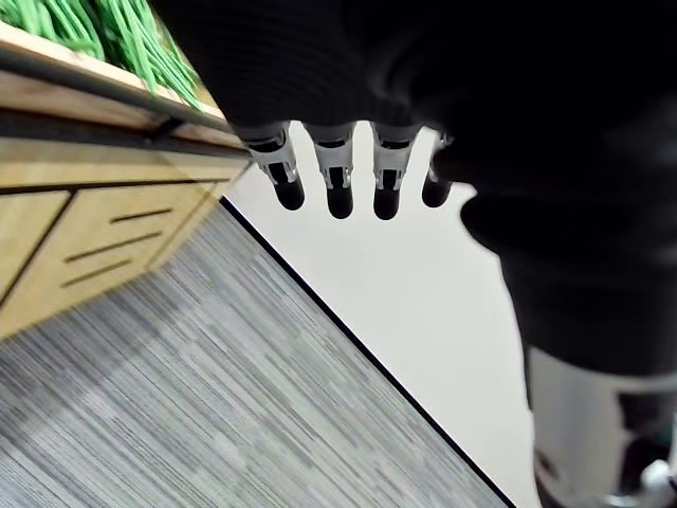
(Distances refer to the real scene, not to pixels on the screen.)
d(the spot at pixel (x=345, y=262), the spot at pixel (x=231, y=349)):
24.0 inches.
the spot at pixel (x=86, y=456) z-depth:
31.3 inches.
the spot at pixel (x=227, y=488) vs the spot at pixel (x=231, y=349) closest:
The spot at pixel (x=227, y=488).
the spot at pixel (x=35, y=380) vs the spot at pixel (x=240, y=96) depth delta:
27.7 inches.
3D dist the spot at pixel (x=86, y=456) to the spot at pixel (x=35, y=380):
9.0 inches.
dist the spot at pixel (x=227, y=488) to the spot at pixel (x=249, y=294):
26.3 inches.
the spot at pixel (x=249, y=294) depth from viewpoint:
53.0 inches.
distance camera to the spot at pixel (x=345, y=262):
58.5 inches.
